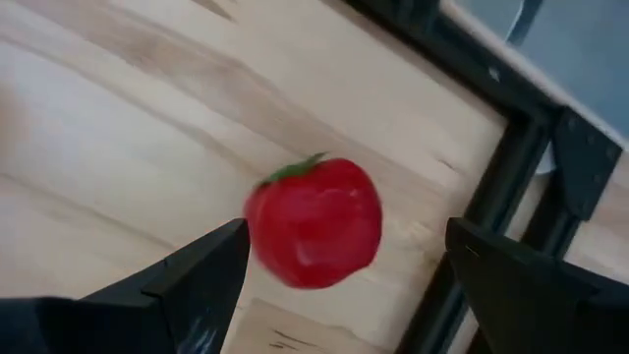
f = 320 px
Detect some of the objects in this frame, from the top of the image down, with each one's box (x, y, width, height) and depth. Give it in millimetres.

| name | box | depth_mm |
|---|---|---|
| black metal frame | [345, 0, 277, 354] | 220 |
| red tomato | [245, 153, 137, 136] | 138 |

